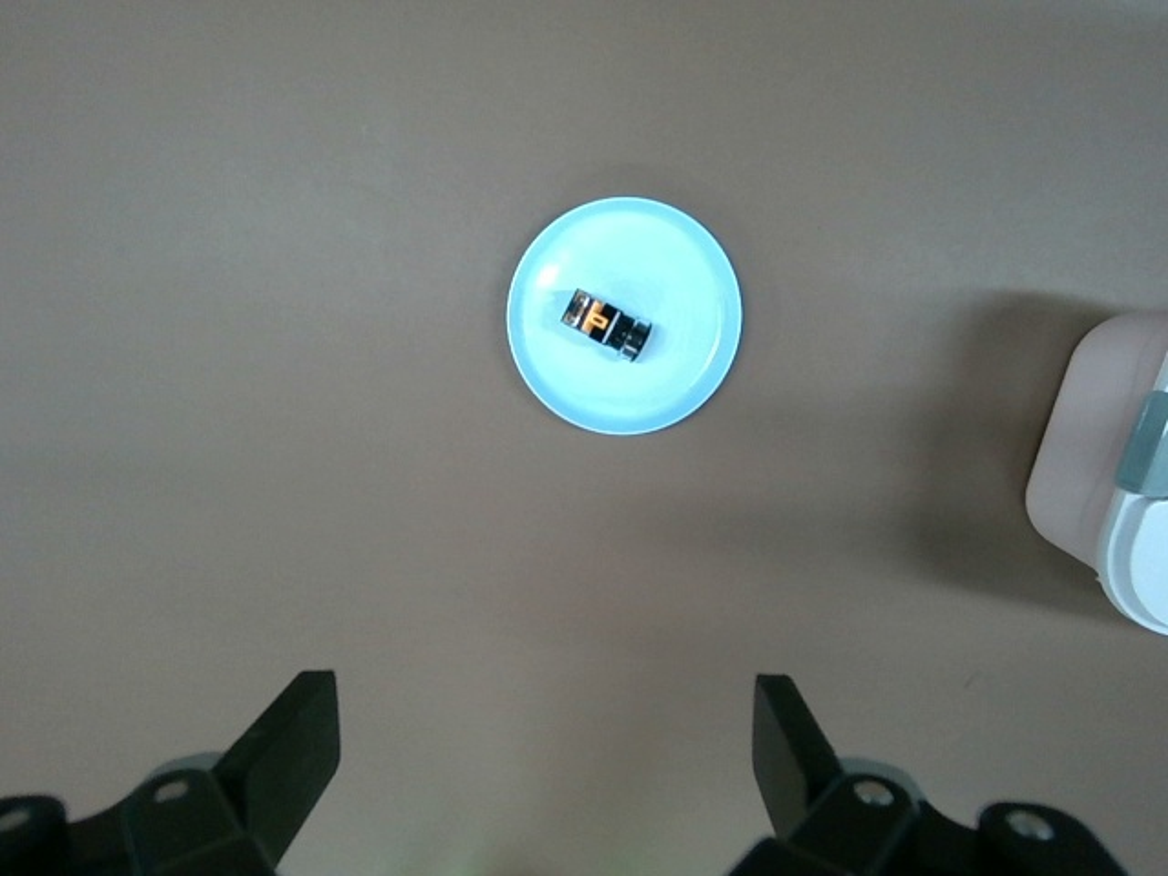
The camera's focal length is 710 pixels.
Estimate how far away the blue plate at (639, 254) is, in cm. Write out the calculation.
Actual span ~ 18.6 cm
Edge pixels: (625, 198), (625, 433)
Span in pixels = 433 - 198 = 235 px
Depth = focal length * actual span / span in pixels = 710 * 18.6 / 235 = 56.2 cm
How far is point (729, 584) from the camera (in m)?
0.618
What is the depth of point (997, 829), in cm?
9.6
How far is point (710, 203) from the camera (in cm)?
56.3
